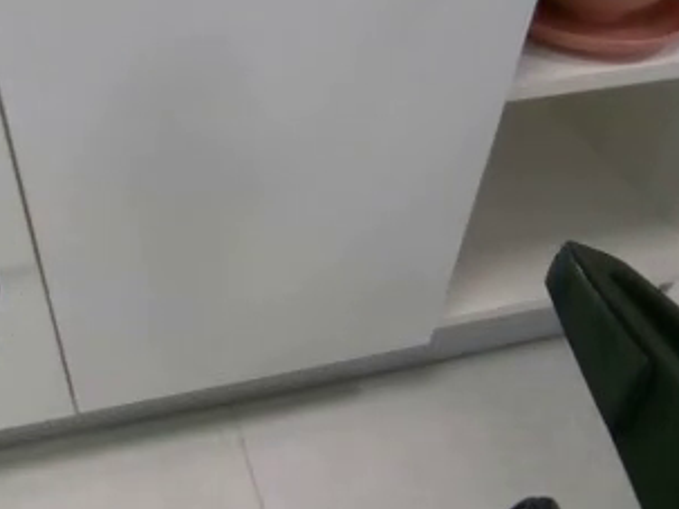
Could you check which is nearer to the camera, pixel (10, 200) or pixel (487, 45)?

Pixel (10, 200)

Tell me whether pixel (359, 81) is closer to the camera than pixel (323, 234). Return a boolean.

True

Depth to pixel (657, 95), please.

0.957 m

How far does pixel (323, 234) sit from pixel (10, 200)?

0.259 m

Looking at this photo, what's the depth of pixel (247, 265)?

0.616 m

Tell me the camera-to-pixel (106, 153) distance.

0.496 m

